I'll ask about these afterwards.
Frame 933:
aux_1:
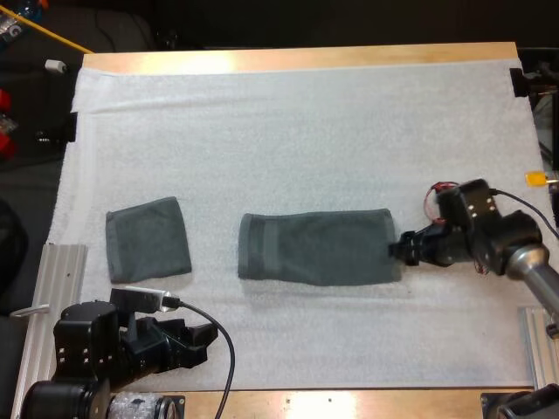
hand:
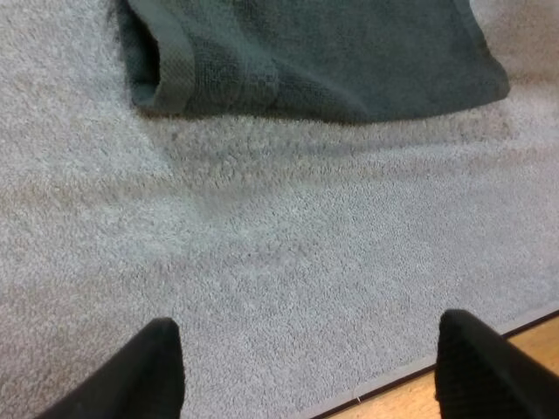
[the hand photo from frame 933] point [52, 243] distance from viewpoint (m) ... 0.262
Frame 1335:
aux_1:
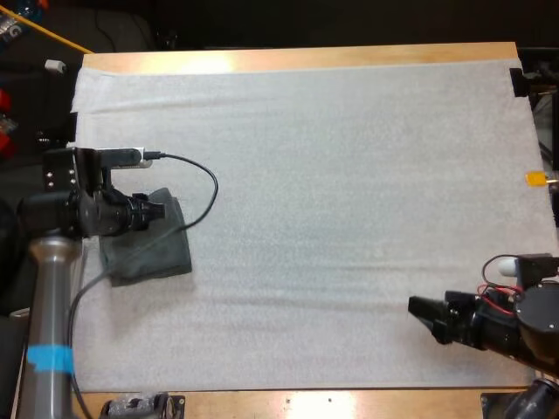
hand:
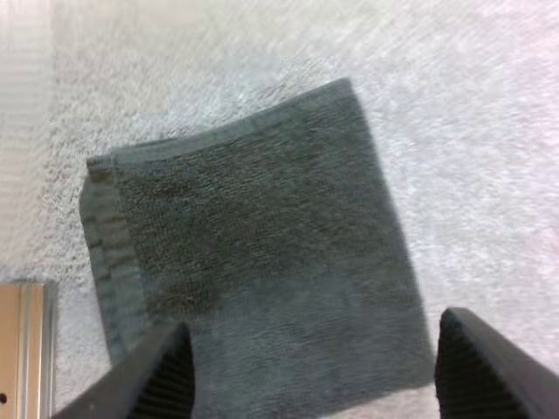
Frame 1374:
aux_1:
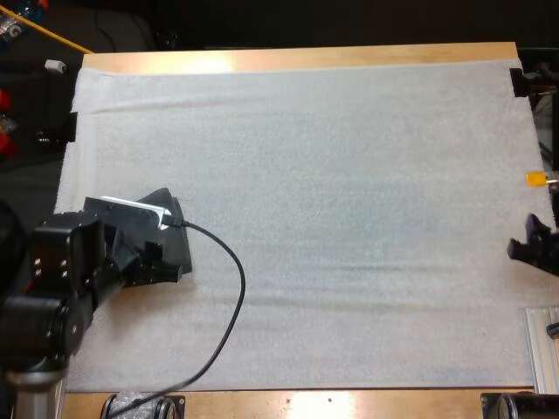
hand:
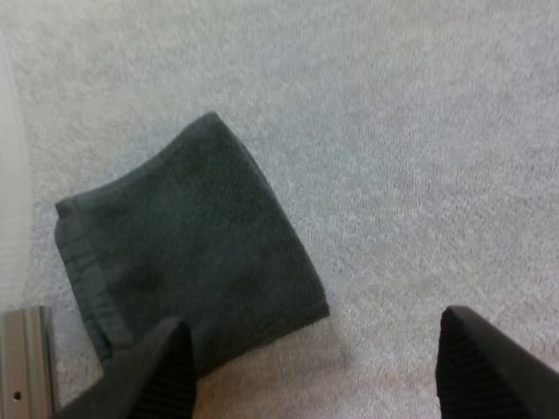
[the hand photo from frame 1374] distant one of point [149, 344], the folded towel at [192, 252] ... folded towel at [192, 252]
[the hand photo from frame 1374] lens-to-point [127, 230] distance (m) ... 0.367
